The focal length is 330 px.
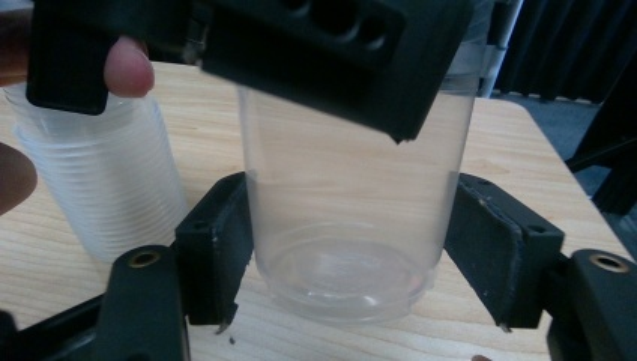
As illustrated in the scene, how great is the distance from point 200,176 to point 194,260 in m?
0.23

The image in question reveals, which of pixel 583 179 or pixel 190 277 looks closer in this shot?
pixel 190 277

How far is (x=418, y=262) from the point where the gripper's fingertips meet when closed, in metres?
0.04

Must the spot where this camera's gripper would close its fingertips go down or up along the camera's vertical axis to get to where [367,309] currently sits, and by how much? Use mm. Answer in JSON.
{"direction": "down", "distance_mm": 28}

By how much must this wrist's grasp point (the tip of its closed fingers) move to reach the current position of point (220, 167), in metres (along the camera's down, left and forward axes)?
(-0.018, 0.100, 0.191)

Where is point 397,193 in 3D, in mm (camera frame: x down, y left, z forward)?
(3, -18, 75)

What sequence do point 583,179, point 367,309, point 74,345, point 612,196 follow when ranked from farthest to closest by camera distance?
1. point 583,179
2. point 612,196
3. point 367,309
4. point 74,345

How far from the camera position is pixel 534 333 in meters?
0.18

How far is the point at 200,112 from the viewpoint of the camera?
0.40m

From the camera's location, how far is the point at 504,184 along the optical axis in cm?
29.9

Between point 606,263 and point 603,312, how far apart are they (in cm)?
1.6

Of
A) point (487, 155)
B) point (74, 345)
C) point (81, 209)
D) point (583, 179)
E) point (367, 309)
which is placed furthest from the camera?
point (583, 179)

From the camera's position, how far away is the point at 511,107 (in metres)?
0.44

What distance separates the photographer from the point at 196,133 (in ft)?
1.16

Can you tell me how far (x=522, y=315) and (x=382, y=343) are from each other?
120mm

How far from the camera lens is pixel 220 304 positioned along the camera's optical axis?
0.242ft

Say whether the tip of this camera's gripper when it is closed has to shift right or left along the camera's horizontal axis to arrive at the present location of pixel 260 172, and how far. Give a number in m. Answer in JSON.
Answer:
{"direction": "left", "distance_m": 0.023}

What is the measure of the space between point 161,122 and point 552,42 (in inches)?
87.55

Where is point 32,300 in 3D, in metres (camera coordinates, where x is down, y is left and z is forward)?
(0.071, 0.168, 0.191)

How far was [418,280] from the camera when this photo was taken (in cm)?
8.8

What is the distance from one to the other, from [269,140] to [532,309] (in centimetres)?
7.1

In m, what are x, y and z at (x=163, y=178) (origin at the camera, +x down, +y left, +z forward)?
(-0.001, 0.097, 0.203)

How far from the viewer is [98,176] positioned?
17.4 cm

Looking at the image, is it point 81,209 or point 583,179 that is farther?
point 583,179

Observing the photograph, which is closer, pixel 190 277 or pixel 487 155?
pixel 190 277

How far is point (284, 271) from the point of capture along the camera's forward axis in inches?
3.44

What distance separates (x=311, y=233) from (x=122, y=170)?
0.472 feet
